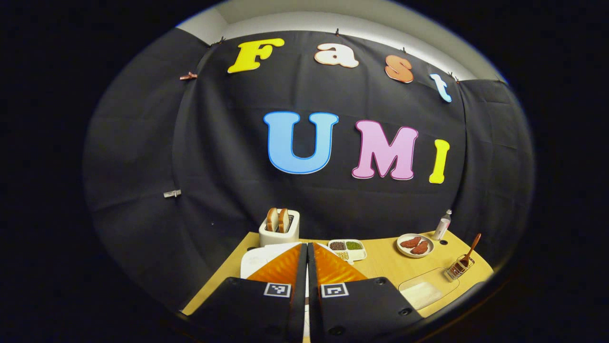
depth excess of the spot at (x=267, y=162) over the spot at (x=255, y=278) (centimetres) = 57.8
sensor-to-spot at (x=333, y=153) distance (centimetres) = 64.3
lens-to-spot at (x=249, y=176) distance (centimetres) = 66.4
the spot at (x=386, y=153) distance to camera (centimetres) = 62.1
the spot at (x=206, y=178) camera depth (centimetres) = 65.3
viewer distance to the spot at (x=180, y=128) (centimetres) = 55.8
